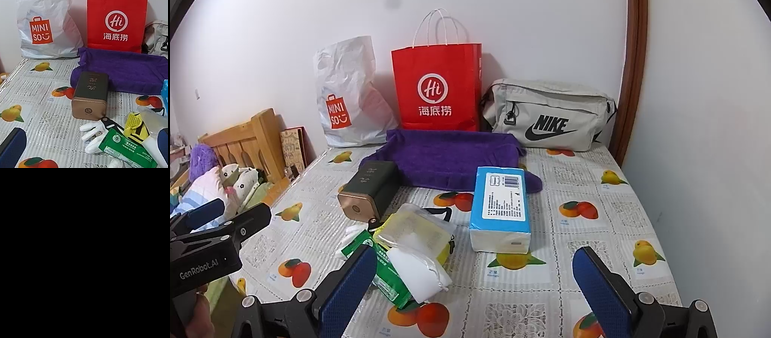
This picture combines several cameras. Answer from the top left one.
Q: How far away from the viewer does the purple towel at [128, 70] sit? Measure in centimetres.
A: Its depth is about 55.0 centimetres.
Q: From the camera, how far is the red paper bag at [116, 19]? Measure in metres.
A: 0.549 metres, roughly.
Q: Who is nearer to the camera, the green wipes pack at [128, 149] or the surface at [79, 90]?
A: That's the green wipes pack at [128, 149].
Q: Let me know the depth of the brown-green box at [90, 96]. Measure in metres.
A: About 0.357 metres.
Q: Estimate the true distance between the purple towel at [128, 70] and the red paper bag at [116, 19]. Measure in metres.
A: Best guess: 0.199 metres.
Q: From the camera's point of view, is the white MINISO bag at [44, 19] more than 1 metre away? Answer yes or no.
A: no
